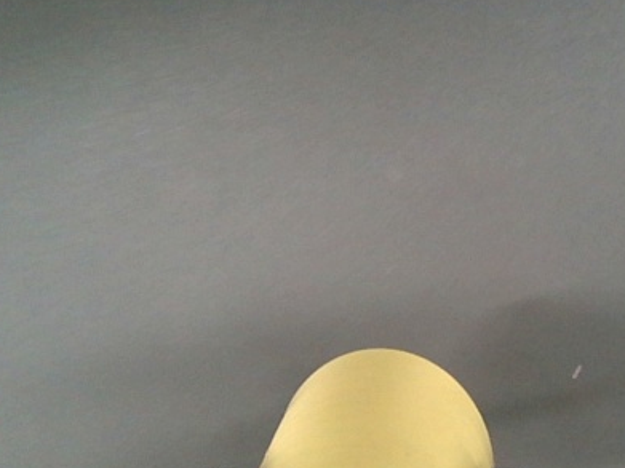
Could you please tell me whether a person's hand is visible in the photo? No, there isn't one.
Distance of pixel (x=232, y=118) from the lens in mm? Format: JSON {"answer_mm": 279}
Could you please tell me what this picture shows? A rounded yellow object reaches in from the bottom edge in front of a mostly plain grey surface, with a small pale speck towards the lower right.
Do you think the point at (x=373, y=448) or pixel (x=7, y=154) is closer to the camera? Format: JSON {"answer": "point at (x=373, y=448)"}
How far apart are the point at (x=373, y=448) and pixel (x=360, y=21) in real space, point to point in mm? Format: JSON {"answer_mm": 182}
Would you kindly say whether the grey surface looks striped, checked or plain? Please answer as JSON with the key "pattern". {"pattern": "plain"}
